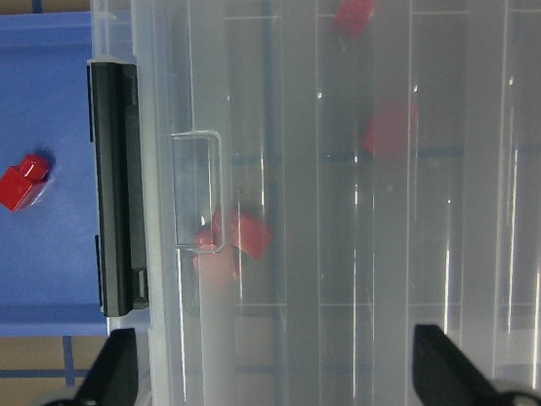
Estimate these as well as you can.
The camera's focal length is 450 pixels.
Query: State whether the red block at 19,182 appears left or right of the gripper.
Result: Left, no doubt.
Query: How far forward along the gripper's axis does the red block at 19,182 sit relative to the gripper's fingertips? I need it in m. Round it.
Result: Approximately 0.30 metres.
